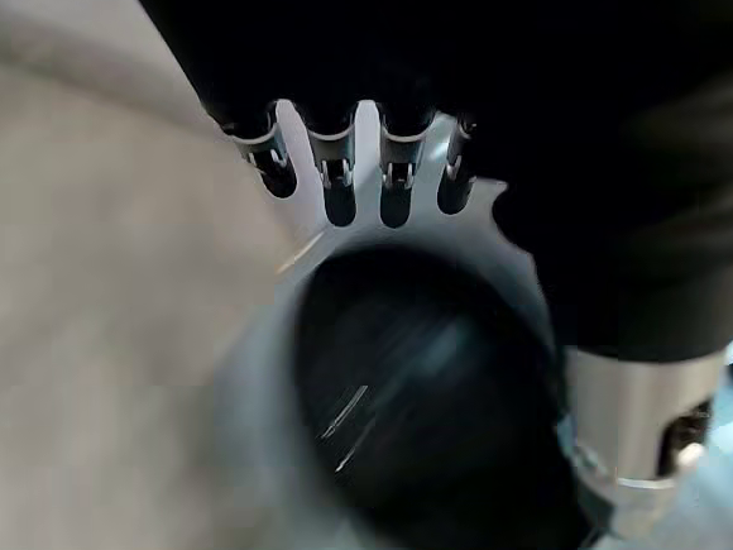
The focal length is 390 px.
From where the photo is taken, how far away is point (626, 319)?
0.062 m

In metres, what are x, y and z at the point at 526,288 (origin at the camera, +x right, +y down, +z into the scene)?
(0.160, 0.014, 0.389)

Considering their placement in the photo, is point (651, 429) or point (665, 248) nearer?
point (665, 248)

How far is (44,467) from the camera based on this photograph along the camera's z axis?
56.2 cm

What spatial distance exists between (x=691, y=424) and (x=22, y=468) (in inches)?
29.89

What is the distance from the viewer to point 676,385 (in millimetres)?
64

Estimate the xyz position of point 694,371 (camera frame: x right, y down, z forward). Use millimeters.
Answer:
(54, 16, 62)

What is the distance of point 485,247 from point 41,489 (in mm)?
679

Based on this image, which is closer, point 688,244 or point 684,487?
point 688,244

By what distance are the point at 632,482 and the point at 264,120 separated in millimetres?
125

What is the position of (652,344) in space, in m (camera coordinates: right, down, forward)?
(0.046, 0.011, 0.061)

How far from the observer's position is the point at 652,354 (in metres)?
0.062

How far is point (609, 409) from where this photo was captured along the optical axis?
0.073m

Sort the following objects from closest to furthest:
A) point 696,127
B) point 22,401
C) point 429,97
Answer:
point 696,127, point 429,97, point 22,401

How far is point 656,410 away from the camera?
0.226ft

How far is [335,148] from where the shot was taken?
0.135m

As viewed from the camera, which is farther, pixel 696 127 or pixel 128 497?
pixel 128 497

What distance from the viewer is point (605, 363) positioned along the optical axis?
0.222 ft

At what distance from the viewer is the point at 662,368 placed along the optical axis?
6.3 centimetres

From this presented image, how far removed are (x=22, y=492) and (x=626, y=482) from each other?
73.5cm

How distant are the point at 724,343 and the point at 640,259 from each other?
0.022m

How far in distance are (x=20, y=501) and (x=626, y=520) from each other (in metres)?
0.727

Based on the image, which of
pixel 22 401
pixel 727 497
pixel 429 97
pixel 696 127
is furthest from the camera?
pixel 22 401
